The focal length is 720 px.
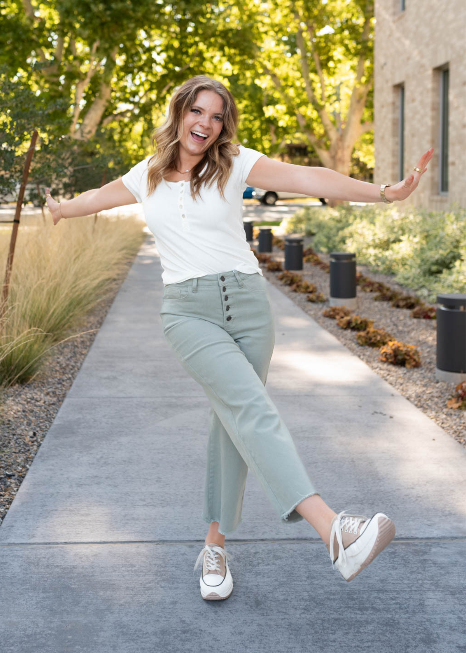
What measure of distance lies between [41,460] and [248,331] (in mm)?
2035

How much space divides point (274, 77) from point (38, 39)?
8797 mm

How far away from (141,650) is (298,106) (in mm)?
24288

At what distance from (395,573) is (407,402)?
8.30ft

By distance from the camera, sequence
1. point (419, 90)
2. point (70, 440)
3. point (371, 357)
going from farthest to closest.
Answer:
point (419, 90), point (371, 357), point (70, 440)

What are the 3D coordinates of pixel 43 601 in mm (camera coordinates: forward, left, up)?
(2717, 715, -1035)

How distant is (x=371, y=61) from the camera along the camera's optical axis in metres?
23.4

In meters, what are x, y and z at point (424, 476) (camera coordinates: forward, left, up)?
(3.96, -1.05, -0.82)

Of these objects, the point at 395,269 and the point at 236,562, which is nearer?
the point at 236,562

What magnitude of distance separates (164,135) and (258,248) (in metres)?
14.7

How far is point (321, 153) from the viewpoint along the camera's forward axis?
24797 millimetres

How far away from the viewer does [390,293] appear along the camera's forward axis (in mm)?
10031

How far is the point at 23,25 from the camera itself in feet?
59.2

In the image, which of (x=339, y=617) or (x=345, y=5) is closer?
(x=339, y=617)

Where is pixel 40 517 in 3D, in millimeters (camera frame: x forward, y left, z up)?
(3422, 915, -906)

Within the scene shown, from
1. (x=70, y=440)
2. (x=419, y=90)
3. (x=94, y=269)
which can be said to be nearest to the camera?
(x=70, y=440)

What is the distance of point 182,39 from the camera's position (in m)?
20.5

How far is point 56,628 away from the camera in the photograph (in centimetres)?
254

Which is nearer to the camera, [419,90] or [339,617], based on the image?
[339,617]

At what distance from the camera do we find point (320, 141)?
81.9ft

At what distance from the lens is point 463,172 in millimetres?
11727

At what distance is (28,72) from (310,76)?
1795 cm

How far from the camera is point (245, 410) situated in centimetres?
239
